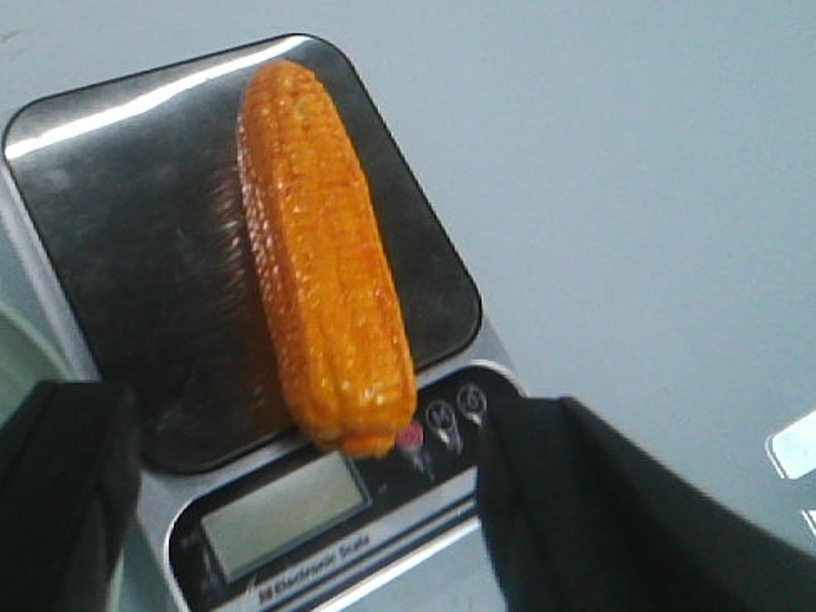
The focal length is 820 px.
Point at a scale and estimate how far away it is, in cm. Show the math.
Pixel: (273, 532)
Endpoints: (154, 71), (387, 580)
Span in the image = √((387 − 154)² + (580 − 71)²) = 560 px
True span ≈ 19.1 cm
Distance = focal length × true span / span in the image = 820 × 19.1 / 560 = 28.0 cm
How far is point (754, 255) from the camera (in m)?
0.391
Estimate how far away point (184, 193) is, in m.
0.281
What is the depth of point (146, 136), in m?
0.284
